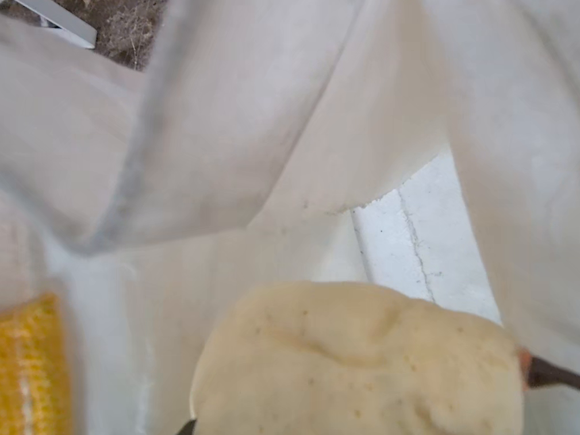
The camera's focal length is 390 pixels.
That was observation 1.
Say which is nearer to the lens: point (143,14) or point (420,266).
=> Point (420,266).
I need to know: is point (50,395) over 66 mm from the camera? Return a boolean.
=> True
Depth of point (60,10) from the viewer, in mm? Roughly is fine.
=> 280 mm.
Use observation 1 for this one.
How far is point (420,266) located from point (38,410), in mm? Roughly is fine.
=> 198 mm.
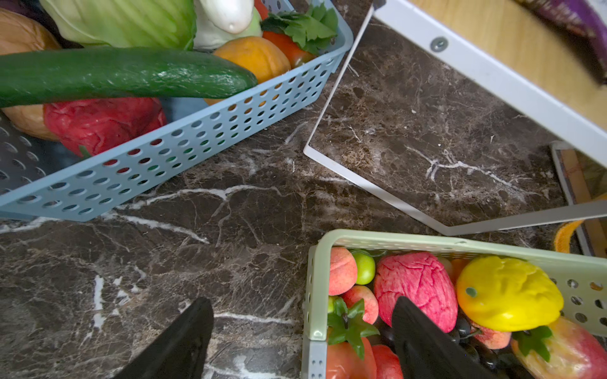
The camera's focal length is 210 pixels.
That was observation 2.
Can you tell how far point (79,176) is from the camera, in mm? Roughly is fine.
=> 134 mm.
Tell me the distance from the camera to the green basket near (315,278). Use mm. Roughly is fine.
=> 139 mm.
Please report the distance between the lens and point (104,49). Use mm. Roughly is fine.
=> 137 mm.
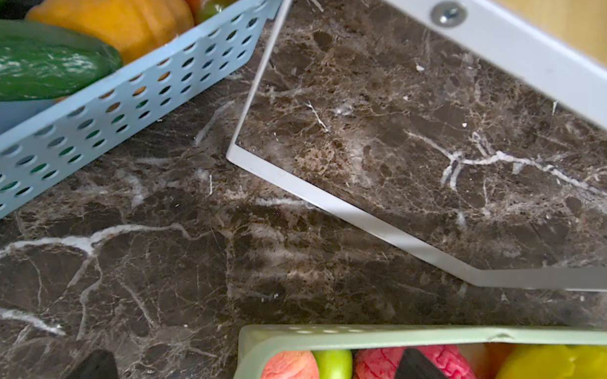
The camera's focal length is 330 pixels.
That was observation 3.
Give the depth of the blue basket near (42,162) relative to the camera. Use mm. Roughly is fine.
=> 142 mm.
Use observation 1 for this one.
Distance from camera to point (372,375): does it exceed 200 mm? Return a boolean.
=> False
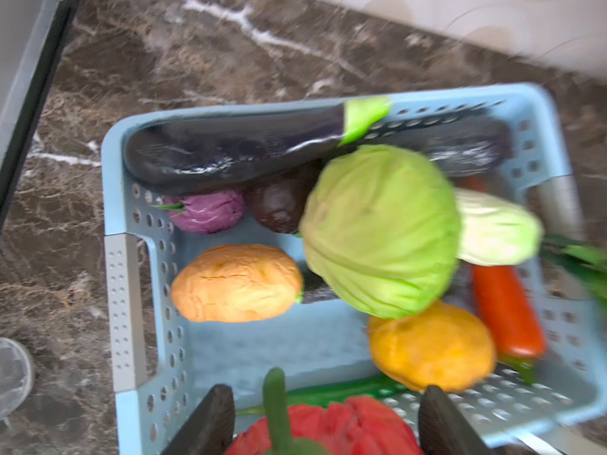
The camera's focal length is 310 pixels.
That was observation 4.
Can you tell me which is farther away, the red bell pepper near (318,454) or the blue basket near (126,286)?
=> The blue basket.
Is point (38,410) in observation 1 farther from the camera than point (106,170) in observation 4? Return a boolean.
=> False
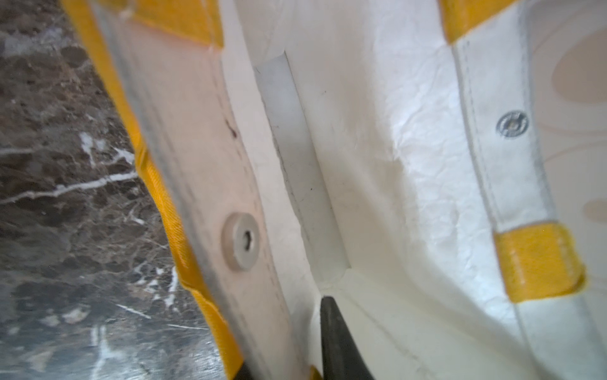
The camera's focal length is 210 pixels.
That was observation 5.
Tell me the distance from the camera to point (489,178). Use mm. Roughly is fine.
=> 105 mm.
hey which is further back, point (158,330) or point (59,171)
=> Point (158,330).
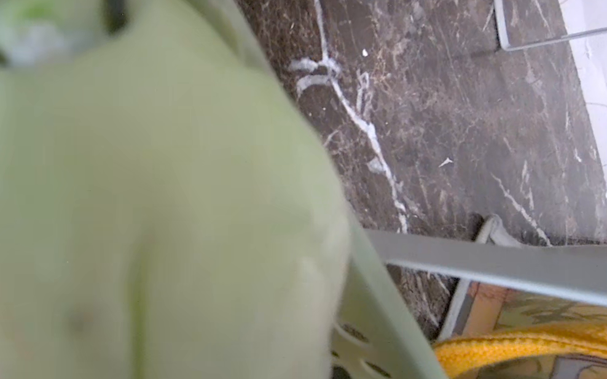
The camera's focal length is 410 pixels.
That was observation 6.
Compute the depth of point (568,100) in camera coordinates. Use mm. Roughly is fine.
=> 469 mm.
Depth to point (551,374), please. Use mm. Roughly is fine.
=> 245 mm.
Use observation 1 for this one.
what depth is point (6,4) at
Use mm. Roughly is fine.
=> 337 mm.
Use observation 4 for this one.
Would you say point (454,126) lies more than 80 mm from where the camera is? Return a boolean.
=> True
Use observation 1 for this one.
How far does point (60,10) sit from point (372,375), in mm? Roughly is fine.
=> 307 mm.
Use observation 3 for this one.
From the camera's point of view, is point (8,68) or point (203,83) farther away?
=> Point (203,83).
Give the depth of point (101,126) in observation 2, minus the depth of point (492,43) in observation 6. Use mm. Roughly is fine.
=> -176 mm.
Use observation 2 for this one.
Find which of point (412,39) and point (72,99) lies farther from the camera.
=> Point (72,99).
